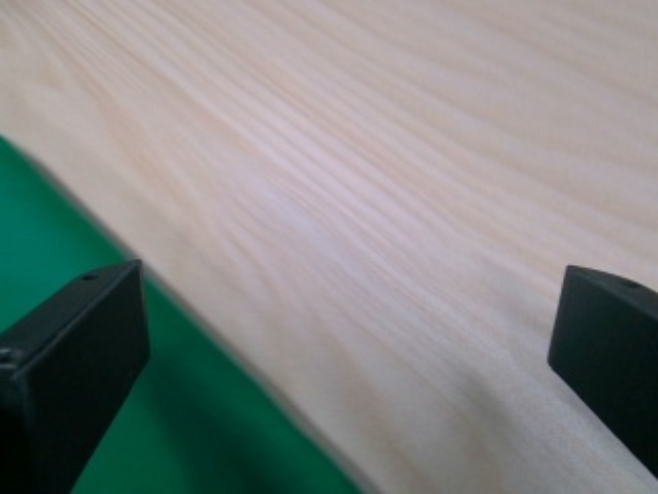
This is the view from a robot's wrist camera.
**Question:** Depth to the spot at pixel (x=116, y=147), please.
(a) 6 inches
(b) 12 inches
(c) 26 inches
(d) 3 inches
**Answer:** (a)

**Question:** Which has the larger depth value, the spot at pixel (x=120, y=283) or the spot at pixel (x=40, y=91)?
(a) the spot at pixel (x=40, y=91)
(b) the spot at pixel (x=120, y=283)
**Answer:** (a)

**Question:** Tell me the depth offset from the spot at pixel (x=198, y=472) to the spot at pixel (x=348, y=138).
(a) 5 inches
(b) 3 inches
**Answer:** (b)

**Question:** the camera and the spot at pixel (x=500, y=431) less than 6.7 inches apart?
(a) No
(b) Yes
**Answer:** (b)

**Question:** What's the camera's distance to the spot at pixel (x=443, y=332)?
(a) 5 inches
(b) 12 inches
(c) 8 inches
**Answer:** (a)

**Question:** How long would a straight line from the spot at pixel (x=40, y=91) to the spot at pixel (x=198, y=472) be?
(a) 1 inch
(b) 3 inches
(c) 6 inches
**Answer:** (c)

